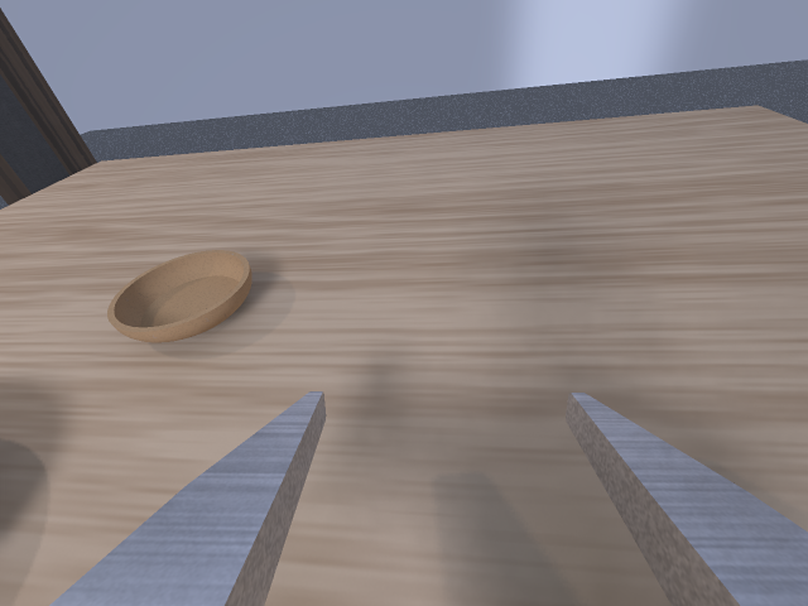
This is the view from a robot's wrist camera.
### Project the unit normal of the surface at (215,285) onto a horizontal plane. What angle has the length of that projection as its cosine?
90°

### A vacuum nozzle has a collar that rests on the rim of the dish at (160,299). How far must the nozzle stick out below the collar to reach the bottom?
1.4 cm

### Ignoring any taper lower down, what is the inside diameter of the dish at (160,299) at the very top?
6.9 cm

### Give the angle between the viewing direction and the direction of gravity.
51°

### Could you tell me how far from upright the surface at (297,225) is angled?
90°

